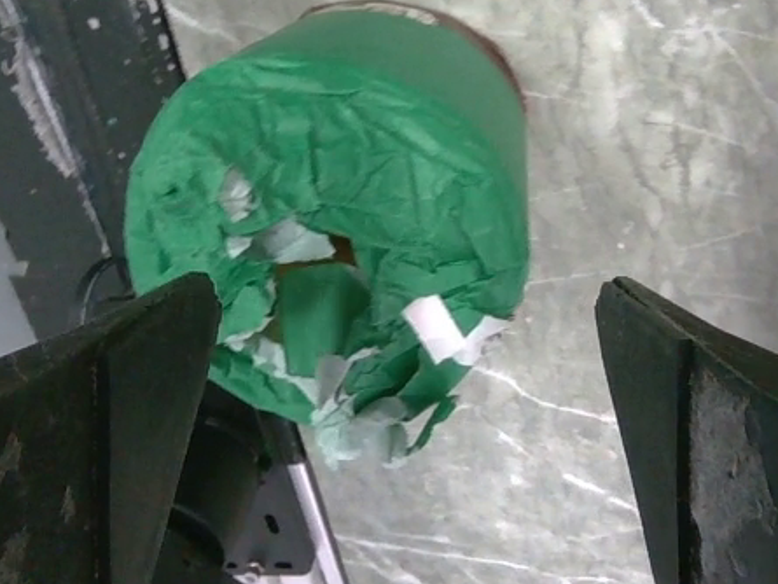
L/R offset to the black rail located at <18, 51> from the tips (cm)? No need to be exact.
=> 17 cm to the left.
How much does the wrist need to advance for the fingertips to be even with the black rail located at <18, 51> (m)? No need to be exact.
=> 0.15 m.
